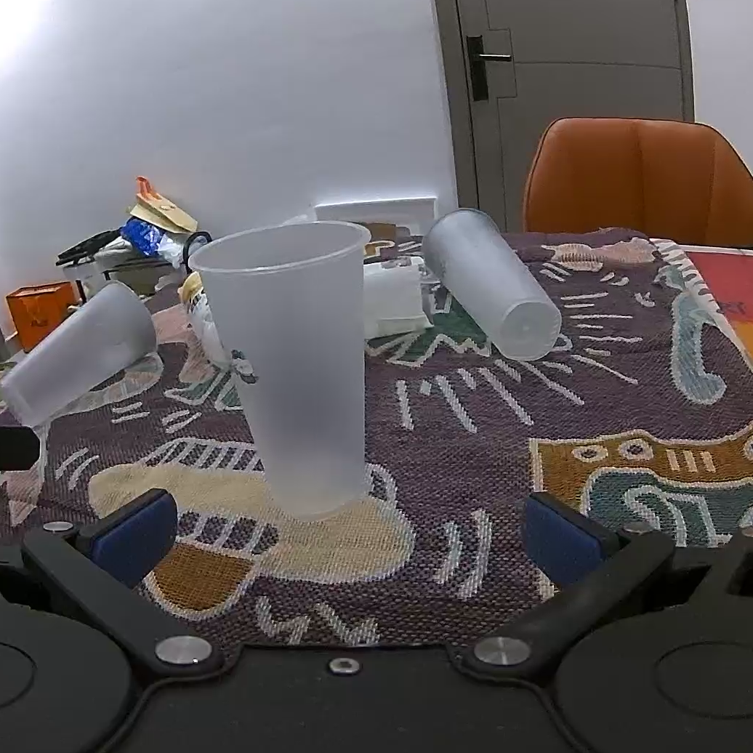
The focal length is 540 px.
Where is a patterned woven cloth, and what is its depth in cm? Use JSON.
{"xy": [645, 417], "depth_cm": 31.3}
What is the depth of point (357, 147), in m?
1.796
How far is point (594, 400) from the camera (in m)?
0.341
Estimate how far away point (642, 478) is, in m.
0.261
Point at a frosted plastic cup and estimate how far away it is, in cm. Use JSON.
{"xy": [286, 299], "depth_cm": 22.2}
